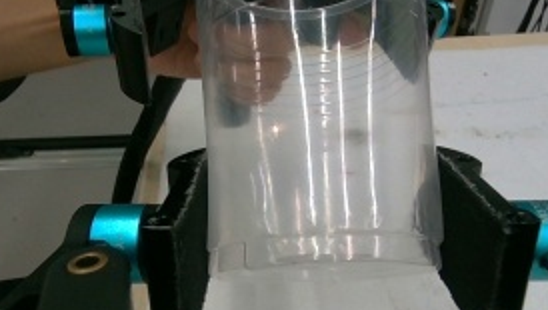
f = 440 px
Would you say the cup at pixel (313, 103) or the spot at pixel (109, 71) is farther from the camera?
The spot at pixel (109, 71).
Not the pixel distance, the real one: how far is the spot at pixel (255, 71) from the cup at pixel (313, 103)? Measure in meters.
Approximately 0.013 m.
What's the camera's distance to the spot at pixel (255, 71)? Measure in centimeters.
Approximately 8.5 cm.
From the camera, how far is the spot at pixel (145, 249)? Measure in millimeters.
Approximately 77 mm.
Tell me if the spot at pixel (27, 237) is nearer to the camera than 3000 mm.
Yes.
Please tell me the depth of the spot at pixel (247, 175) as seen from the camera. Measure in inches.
Approximately 3.2 in.
